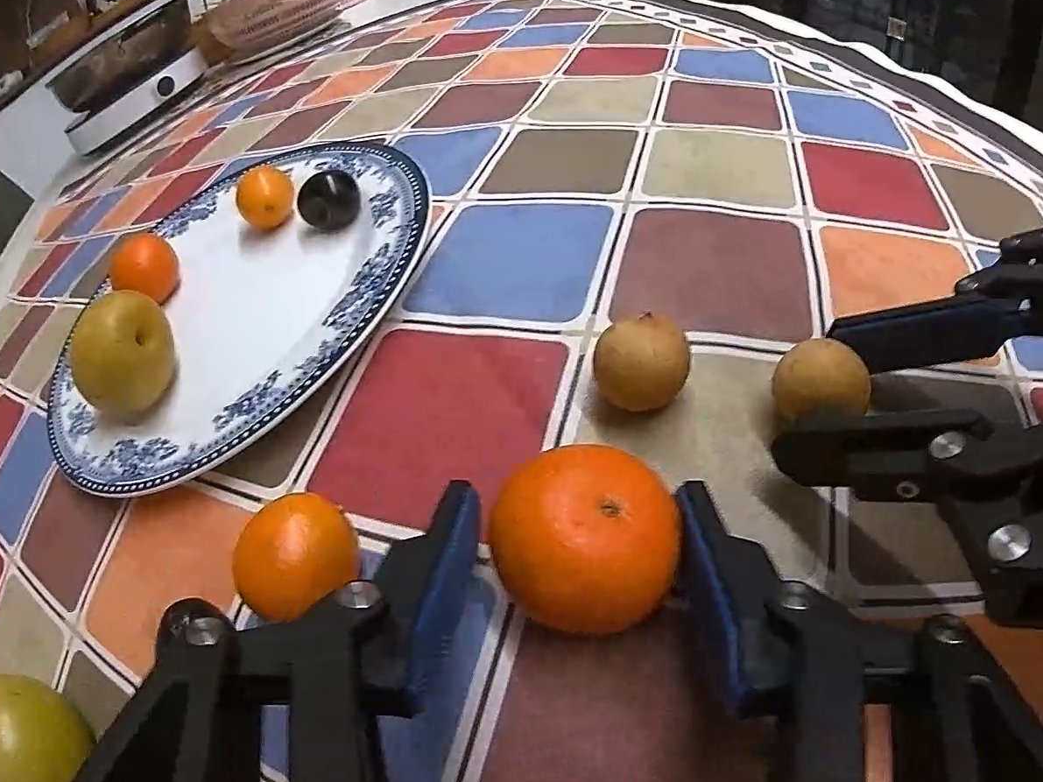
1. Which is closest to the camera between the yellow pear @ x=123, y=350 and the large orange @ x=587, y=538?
The large orange is closest.
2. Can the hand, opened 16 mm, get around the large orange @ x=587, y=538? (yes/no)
no
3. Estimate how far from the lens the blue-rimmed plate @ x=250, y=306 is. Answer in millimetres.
About 199 mm.
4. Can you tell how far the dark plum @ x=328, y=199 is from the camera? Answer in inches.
Estimated at 8.4 in.
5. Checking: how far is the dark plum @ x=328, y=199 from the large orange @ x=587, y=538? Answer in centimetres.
It's about 19.3 cm.
